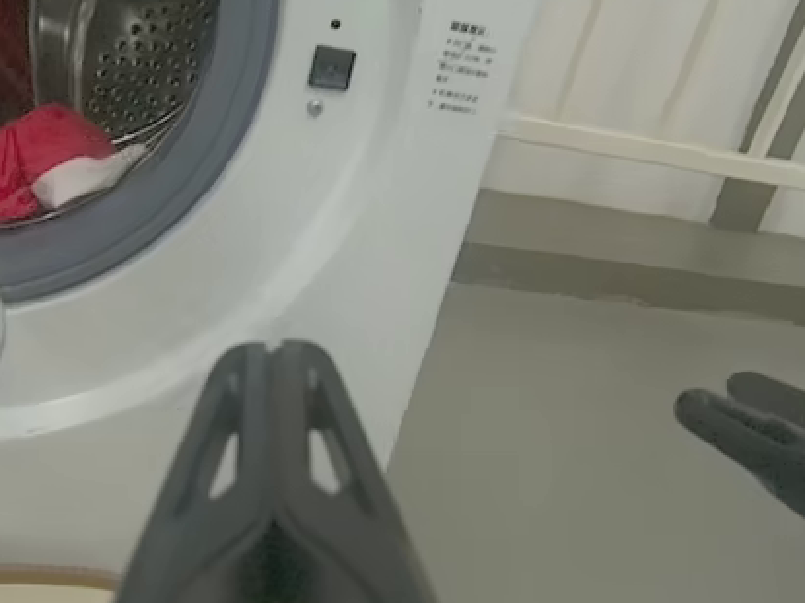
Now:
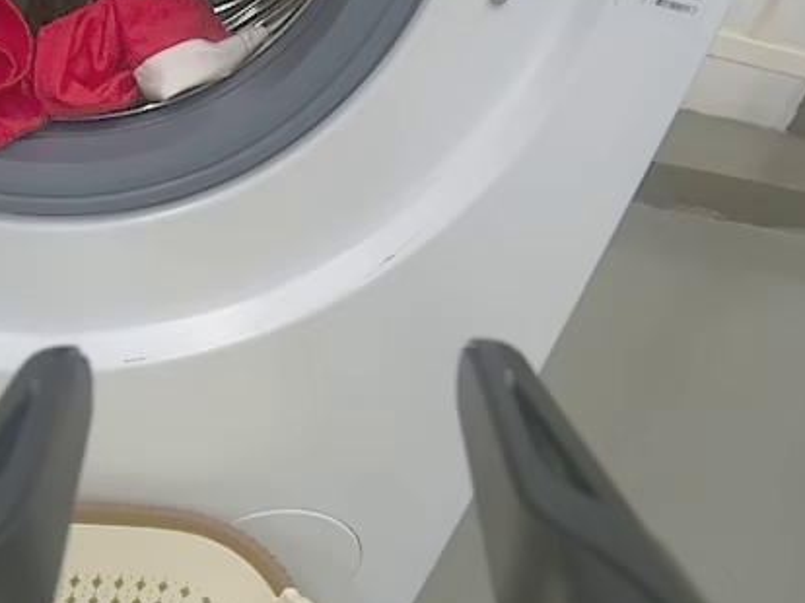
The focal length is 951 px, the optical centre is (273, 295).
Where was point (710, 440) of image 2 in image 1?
[627, 507]
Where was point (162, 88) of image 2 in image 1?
[55, 198]
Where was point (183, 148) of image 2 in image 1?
[71, 245]
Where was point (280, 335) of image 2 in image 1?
[163, 403]
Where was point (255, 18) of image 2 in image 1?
[133, 137]
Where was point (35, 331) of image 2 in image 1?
out of view
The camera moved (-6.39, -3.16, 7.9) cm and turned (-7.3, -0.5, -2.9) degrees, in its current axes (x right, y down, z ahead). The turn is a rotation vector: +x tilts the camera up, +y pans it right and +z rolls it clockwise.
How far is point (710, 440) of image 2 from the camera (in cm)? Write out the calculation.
In image 1: (627, 507)
Lens distortion: small
Without the rotation = (627, 507) rotated by (7.3, 0.5, 2.9) degrees = (621, 401)
Parallax in x = 621 - 710 = -89 px
Pixels from centre = 621 - 273 = 348 px
Depth = (focal length * move right - pixels from centre * move ahead) / parallax = (951 * (-6.39) - 348 * 7.9) / (-89) = (-6076.89 - 2749.2) / (-89) = -8826.09 / (-89) = 99.2 cm
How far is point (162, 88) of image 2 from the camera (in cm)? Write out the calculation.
In image 1: (55, 198)
Lens distortion: small
Without the rotation = (55, 198) rotated by (7.3, 0.5, 2.9) degrees = (67, 63)
Parallax in x = 67 - 162 = -95 px
Pixels from centre = 67 - 273 = -206 px
Depth = (focal length * move right - pixels from centre * move ahead) / parallax = (951 * (-6.39) - (-206) * 7.9) / (-95) = (-6076.89 - (-1627.4)) / (-95) = -4449.49 / (-95) = 46.8 cm
